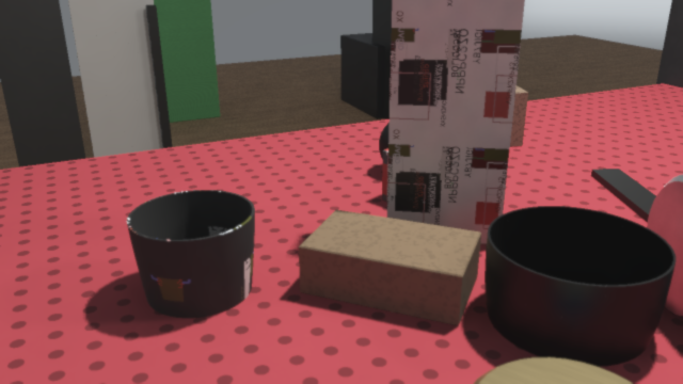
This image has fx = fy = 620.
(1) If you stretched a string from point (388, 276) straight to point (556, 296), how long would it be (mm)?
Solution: 96
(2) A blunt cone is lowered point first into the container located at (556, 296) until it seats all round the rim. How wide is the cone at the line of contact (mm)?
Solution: 96
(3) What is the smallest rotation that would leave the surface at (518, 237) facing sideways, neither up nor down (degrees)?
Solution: 2
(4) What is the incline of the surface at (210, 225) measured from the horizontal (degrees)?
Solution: 84
